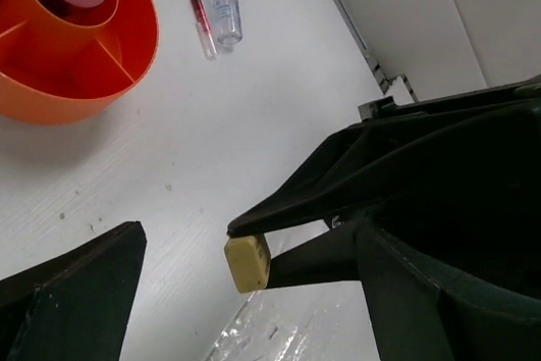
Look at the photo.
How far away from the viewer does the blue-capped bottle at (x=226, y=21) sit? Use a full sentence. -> Measured from the camera, the blue-capped bottle at (x=226, y=21) is 47.7 cm away.
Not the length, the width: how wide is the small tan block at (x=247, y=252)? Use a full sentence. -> The width of the small tan block at (x=247, y=252) is 1.9 cm.
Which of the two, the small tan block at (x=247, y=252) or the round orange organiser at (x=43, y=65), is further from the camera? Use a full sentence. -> Of the small tan block at (x=247, y=252) and the round orange organiser at (x=43, y=65), the one farther from the camera is the round orange organiser.
